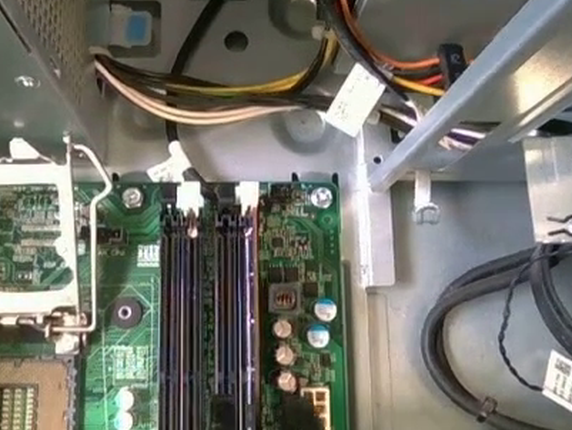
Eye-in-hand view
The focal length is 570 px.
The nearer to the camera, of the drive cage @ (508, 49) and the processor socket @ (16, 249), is the drive cage.
